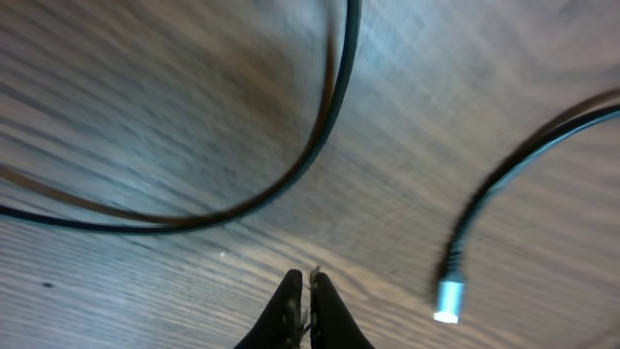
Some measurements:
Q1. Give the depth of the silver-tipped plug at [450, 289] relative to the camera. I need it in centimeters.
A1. It's 14.8 cm away.

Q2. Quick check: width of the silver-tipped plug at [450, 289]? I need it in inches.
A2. That'd be about 0.5 in.

